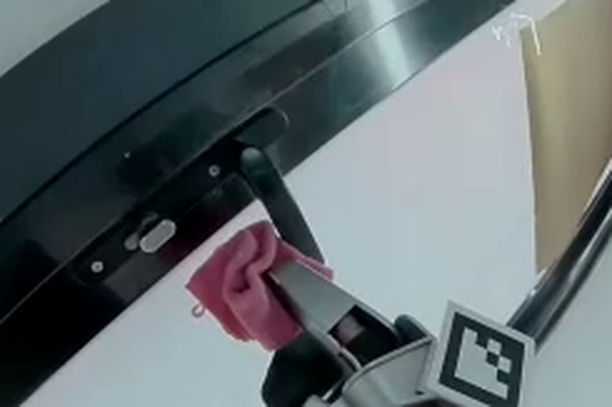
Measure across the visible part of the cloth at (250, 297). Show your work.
Real size ≈ 8.5 cm
Edge pixels: (224, 331), (292, 247)
Size in the image = √((292 − 224)² + (331 − 247)²) = 108 px
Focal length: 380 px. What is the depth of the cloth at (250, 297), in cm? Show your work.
Depth = focal length × real size ÷ size in the image = 380 × 8.5 ÷ 108 = 29.9 cm
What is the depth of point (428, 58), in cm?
33.9
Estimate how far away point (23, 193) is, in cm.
19.4
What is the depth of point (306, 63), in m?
0.268
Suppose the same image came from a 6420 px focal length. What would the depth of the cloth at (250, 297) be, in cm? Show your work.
Depth = focal length × real size ÷ size in the image = 6420 × 8.5 ÷ 108 = 505.3 cm
